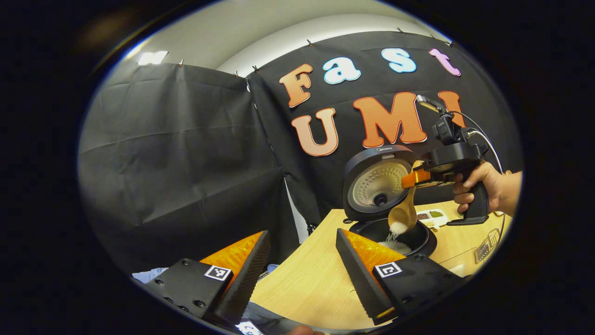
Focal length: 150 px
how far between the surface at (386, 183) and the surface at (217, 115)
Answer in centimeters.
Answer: I'd say 89.4 cm.
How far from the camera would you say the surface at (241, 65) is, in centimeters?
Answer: 106.0 cm from the camera.
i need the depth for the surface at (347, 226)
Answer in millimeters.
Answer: I'd say 639 mm.
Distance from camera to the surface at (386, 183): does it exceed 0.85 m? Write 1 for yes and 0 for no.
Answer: 0
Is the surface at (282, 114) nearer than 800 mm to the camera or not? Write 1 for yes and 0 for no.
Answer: 0
